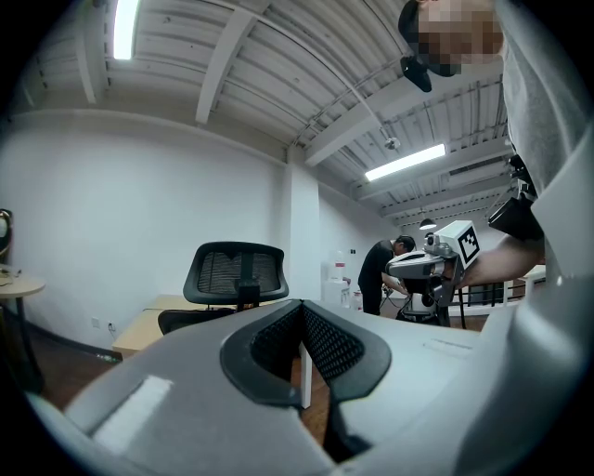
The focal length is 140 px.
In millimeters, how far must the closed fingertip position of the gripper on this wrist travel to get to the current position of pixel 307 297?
1766

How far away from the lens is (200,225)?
1.252 metres

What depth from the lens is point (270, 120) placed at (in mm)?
1596

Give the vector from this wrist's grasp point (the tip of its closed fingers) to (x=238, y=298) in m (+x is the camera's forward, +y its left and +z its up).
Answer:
(0.218, 0.161, -0.115)

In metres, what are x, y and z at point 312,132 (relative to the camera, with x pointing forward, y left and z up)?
(1.809, -0.208, 1.504)

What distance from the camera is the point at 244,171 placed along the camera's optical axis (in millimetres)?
1637

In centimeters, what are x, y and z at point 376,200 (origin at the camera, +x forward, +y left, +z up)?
(390.4, -238.7, 102.5)

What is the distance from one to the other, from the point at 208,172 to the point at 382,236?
497.6 cm

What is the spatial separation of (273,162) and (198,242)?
1480mm

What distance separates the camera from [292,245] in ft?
5.461

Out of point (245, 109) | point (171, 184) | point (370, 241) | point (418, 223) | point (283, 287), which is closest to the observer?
point (283, 287)

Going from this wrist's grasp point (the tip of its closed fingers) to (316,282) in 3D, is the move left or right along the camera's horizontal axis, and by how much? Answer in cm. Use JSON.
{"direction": "right", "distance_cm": 23.2}

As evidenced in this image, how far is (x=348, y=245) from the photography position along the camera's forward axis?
284.1 centimetres

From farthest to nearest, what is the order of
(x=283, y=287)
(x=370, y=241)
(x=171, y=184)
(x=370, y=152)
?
(x=370, y=241)
(x=370, y=152)
(x=171, y=184)
(x=283, y=287)

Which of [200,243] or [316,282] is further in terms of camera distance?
[316,282]

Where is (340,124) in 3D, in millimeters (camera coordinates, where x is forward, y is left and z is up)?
(1502, -542, 1421)

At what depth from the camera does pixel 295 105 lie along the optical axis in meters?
1.387

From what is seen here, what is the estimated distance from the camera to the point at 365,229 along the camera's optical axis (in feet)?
11.400

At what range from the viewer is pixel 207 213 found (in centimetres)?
131.3

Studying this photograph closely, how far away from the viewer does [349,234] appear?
2.916 metres

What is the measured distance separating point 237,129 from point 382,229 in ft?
16.109

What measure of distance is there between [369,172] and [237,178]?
183.5 centimetres

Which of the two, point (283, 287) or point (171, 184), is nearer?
point (283, 287)

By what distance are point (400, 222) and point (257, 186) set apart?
17.739ft

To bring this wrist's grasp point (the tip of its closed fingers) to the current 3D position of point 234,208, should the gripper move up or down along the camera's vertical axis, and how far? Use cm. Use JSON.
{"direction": "up", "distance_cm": 34.2}

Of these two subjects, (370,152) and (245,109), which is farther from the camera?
(370,152)

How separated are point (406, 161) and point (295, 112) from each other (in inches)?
63.85
